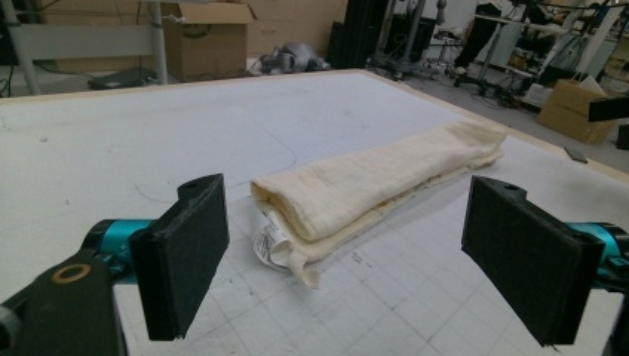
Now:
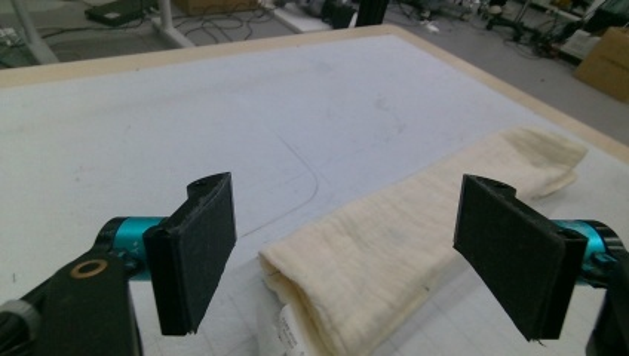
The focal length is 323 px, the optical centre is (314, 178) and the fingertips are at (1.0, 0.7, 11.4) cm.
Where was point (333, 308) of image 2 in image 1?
[305, 206]
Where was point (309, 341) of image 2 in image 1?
[286, 229]
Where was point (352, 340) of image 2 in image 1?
[319, 225]
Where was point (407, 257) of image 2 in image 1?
[362, 186]
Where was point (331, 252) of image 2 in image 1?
[305, 186]
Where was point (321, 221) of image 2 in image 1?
[297, 169]
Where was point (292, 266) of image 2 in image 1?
[275, 185]
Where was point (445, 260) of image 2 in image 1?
[392, 188]
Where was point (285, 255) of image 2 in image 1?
[270, 181]
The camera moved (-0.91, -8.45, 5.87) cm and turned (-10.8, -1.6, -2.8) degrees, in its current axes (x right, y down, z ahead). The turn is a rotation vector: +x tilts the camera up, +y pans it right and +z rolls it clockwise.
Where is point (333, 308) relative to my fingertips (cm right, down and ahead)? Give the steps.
Same point in image 1: (305, 206)
Lens distortion: small
With the camera's turn undone = (305, 206) rotated by (10.8, 1.6, 2.8) degrees = (314, 145)
Disparity in y = 145 − 308 = -163 px
Pixels from centre = 145 − 178 = -33 px
Depth = (focal length × move down − pixels from centre × move ahead) / disparity = (323 × (-8.45) − (-33) × 5.87) / (-163) = (-2729.35 − (-193.71)) / (-163) = -2535.64 / (-163) = 15.6 cm
Right of the camera = (x − centre x) × depth / focal length = (333 − 314) × 15.6 / 323 = 0.9 cm
Down from the camera = (y − centre y) × depth / focal length = (308 − 178) × 15.6 / 323 = 6.3 cm
Offset = (right, down, depth) − fingertips = (0.9, 6.3, 15.6) − (1.0, 0.7, 11.4) = (-0.1, 5.6, 4.2) cm
Would the fingertips close on that exact spot? no
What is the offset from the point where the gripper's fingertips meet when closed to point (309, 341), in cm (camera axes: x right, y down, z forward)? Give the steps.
Same point in image 1: (286, 229)
Lens distortion: small
With the camera's turn undone = (286, 229) rotated by (10.8, 1.6, 2.8) degrees = (294, 166)
Disparity in y = 166 − 341 = -175 px
Pixels from centre = 166 − 178 = -12 px
Depth = (focal length × move down − pixels from centre × move ahead) / disparity = (323 × (-8.45) − (-12) × 5.87) / (-175) = (-2729.35 − (-70.44)) / (-175) = -2658.91 / (-175) = 15.2 cm
Right of the camera = (x − centre x) × depth / focal length = (309 − 314) × 15.2 / 323 = -0.2 cm
Down from the camera = (y − centre y) × depth / focal length = (341 − 178) × 15.2 / 323 = 7.7 cm
Offset = (right, down, depth) − fingertips = (-0.2, 7.7, 15.2) − (1.0, 0.7, 11.4) = (-1.2, 7.0, 3.8) cm
Would the fingertips close on that exact spot? no
